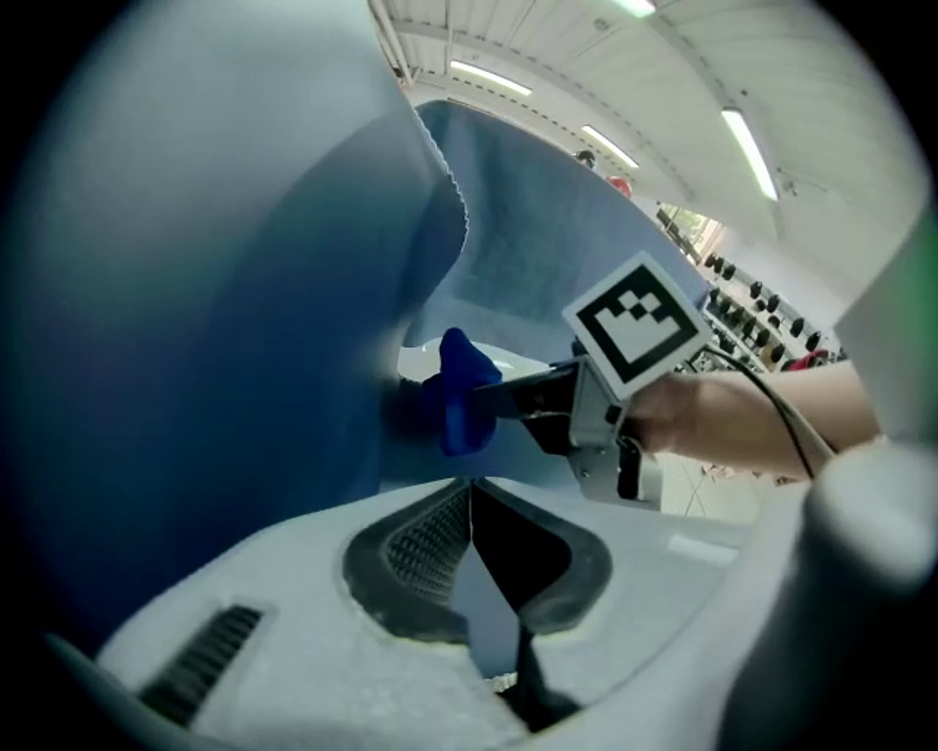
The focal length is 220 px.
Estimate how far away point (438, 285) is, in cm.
28.7
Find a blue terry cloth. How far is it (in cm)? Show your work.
Location: (466, 368)
Edges: (453, 454), (467, 339)
Apparent size = √((467 − 453)² + (454 − 339)²) = 116 px
Actual size ≈ 12.3 cm
Depth = focal length × actual size / apparent size = 220 × 12.3 / 116 = 23.3 cm
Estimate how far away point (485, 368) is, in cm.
22.5
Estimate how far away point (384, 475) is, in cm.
22.9
